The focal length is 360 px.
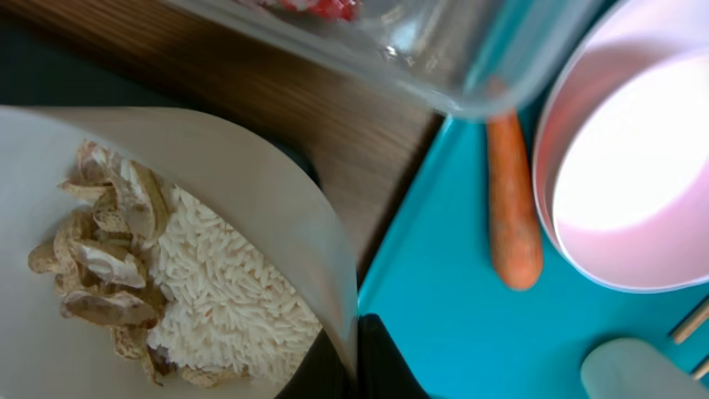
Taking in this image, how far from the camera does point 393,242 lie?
0.728ft

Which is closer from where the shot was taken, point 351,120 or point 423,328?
point 351,120

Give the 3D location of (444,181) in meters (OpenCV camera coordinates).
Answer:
(0.053, -0.012, 0.216)

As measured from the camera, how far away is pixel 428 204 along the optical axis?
22.2 centimetres

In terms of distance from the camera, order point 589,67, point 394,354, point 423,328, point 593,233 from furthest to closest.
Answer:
1. point 423,328
2. point 593,233
3. point 589,67
4. point 394,354

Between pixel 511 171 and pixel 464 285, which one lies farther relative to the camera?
pixel 464 285

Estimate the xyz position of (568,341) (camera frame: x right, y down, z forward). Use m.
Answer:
(0.160, 0.106, 0.268)

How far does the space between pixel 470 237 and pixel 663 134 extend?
12.2 cm

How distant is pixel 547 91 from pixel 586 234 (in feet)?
0.299

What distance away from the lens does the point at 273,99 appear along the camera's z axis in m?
0.198

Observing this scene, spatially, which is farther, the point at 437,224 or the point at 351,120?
the point at 437,224

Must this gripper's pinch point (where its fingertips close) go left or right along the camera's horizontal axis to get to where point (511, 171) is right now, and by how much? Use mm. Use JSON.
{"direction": "right", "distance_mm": 84}

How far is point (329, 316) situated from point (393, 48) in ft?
0.504

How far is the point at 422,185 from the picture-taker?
205 mm

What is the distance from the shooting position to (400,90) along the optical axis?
197 mm

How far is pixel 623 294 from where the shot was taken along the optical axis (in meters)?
0.252

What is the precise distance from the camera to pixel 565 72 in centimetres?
17.6

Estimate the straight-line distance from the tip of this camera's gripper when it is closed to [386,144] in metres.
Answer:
0.134

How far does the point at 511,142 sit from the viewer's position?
0.190 m

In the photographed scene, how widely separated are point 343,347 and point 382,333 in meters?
0.012

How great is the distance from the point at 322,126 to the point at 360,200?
0.050m

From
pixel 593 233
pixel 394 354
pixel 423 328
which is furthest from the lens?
pixel 423 328

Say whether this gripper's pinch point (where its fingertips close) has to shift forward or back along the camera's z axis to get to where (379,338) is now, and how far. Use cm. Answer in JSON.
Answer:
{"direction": "back", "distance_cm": 1.9}

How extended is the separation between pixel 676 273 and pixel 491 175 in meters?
0.111

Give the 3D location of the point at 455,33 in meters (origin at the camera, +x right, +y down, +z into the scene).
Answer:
(0.052, -0.086, 0.185)

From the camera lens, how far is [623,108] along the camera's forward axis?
0.645 feet

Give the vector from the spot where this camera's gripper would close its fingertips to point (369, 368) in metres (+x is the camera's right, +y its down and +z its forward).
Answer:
(0.003, -0.004, -0.031)
